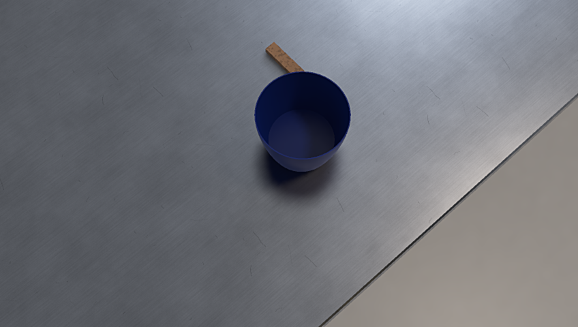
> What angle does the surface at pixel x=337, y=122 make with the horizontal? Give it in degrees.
77
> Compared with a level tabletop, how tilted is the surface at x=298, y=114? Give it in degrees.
0
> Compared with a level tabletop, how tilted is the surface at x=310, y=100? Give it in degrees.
77
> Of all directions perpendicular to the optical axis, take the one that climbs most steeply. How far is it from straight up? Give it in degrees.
70
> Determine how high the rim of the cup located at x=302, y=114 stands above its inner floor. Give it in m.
0.063
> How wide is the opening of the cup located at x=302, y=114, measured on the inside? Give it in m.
0.090
